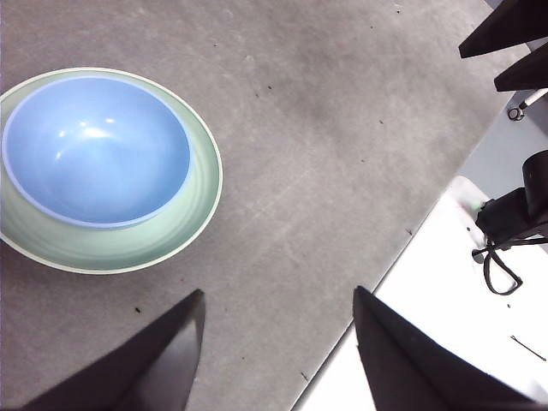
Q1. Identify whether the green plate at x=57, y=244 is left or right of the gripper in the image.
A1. left

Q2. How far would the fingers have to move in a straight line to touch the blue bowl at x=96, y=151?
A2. approximately 12 in

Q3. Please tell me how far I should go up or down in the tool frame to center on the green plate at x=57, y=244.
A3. 3 in down

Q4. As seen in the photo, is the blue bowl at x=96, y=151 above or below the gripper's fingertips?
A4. above

